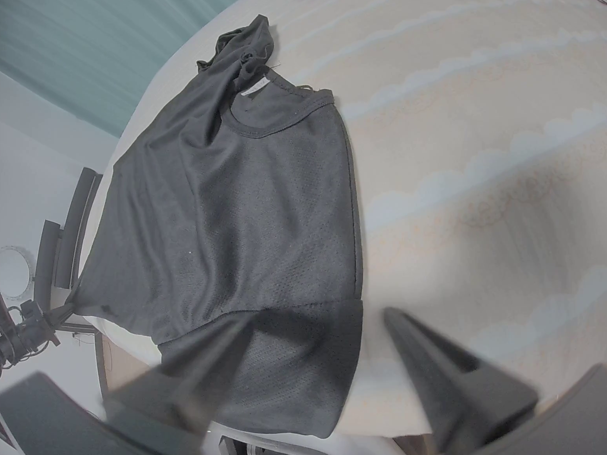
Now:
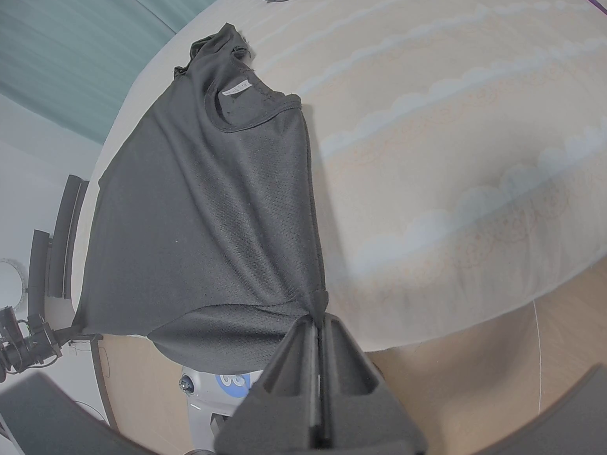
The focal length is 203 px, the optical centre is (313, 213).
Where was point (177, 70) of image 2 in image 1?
[199, 64]
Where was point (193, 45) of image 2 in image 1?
[220, 38]
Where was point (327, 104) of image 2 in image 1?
[420, 127]
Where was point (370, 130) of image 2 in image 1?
[487, 175]
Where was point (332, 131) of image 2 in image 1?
[435, 168]
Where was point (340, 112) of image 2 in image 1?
[442, 142]
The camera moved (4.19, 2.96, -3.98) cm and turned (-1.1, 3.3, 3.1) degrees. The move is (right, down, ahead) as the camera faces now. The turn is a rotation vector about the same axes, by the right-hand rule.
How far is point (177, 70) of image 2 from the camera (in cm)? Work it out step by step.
Match in image 1: (199, 64)
Lens distortion: too large to triangulate
Depth ≈ 29.9 cm
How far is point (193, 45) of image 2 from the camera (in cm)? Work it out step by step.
Match in image 1: (220, 38)
Lens distortion: too large to triangulate
Depth ≈ 28.0 cm
